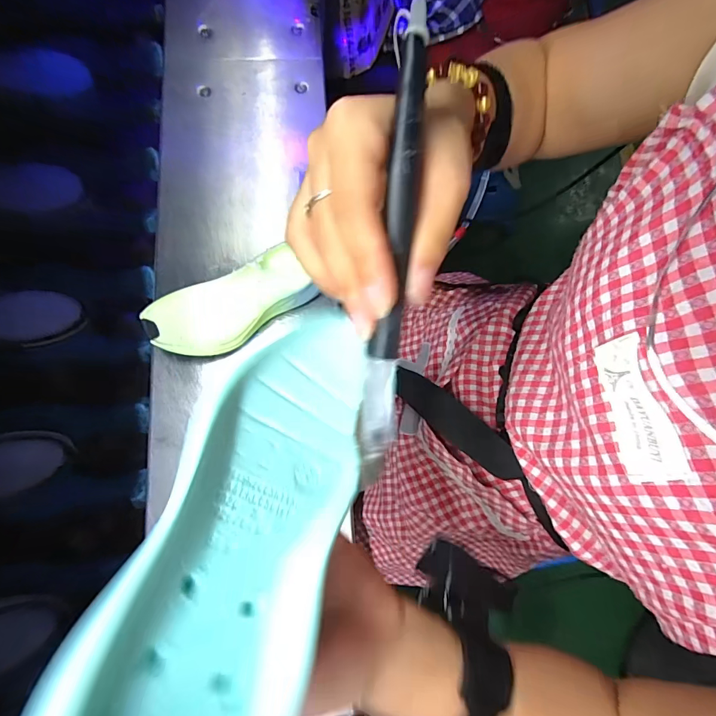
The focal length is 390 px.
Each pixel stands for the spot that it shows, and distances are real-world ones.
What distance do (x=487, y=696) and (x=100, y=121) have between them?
2.795 ft

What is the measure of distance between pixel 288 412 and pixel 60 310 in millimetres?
506

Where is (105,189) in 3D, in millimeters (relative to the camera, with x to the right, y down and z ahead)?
(-410, -275, 631)

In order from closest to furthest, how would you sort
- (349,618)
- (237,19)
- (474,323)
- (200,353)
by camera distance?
1. (349,618)
2. (474,323)
3. (200,353)
4. (237,19)

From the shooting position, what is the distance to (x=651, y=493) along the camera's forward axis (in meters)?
0.172

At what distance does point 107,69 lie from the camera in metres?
0.623

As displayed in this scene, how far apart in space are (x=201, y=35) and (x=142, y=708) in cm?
79.1

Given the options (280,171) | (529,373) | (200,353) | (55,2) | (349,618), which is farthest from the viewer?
(55,2)

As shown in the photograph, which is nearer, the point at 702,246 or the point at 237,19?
the point at 702,246

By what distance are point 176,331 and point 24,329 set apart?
0.237 meters

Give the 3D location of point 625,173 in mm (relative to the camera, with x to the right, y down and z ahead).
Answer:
(147, -101, 209)

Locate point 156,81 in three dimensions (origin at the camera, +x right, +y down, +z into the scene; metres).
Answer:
(-0.334, -0.459, 0.641)

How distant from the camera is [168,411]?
47.3cm

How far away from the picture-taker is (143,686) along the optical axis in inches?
4.93

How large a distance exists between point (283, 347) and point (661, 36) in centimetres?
25.0

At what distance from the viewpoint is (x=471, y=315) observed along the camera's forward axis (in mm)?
390

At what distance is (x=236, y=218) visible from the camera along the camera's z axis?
0.530 meters

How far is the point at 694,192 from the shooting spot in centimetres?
16.5

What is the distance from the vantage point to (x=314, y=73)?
1.909 feet

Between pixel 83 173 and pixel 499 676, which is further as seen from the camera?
pixel 83 173

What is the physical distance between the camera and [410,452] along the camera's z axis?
16.48 inches

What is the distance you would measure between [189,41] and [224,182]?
0.253 metres

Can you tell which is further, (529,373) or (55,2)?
(55,2)
